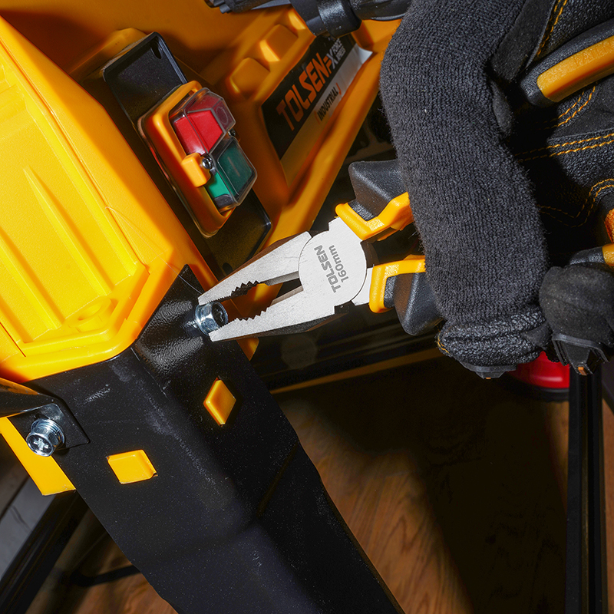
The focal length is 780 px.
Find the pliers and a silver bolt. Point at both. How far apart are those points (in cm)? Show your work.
Pliers: at (332, 266), depth ≈ 30.2 cm
Silver bolt: at (44, 437), depth ≈ 28.7 cm
Difference in the image plane ≈ 12.4 cm
Depth difference = 30.2 − 28.7 = 1.5 cm
Distance = √(difference in the image plane² + depth difference²) = √(12.4² + 1.5²) = 12.5 cm
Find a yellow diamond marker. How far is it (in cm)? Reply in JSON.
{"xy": [131, 467], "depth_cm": 29.2}
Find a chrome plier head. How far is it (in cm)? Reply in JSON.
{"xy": [317, 278], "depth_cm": 30.5}
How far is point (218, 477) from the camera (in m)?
0.292
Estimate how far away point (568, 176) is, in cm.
29.1
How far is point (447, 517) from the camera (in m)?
0.535
